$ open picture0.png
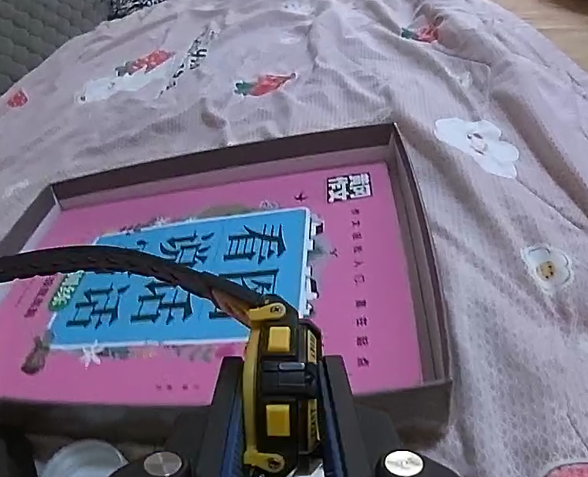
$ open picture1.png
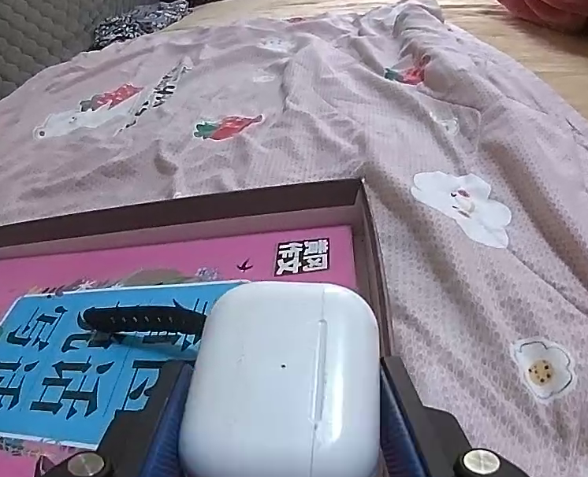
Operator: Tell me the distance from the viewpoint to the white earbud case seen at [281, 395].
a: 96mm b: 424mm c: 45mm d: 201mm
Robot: a
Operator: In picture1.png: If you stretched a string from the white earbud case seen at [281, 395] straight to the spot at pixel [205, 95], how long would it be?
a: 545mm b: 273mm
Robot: a
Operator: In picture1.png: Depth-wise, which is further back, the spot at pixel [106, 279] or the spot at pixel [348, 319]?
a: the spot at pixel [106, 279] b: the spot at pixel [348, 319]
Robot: a
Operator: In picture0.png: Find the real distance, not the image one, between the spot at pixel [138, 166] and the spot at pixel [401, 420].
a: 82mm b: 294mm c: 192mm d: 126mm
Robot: b
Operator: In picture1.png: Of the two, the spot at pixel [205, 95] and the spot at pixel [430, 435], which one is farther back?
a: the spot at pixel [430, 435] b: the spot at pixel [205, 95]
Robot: b
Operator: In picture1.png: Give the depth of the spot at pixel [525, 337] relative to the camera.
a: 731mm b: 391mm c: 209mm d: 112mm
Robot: c
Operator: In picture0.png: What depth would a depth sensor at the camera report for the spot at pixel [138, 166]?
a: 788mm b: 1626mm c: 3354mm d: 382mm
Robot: d
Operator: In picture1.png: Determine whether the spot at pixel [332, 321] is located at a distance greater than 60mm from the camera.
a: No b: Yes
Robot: b
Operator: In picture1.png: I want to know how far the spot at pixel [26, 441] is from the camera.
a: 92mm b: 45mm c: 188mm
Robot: c
